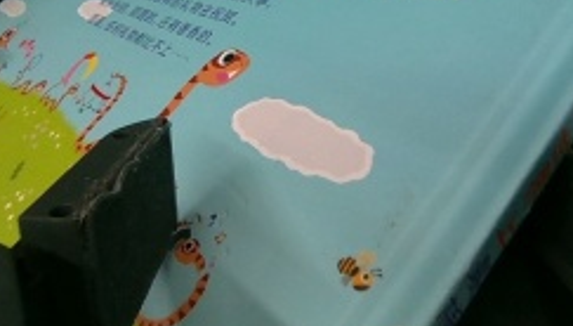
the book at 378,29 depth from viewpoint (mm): 97
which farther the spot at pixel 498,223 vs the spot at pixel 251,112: spot at pixel 251,112
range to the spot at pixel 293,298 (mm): 75
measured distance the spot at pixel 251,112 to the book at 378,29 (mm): 30
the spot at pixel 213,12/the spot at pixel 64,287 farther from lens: spot at pixel 213,12
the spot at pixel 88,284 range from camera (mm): 65
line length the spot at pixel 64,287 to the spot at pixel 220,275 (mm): 25
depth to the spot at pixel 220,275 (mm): 84
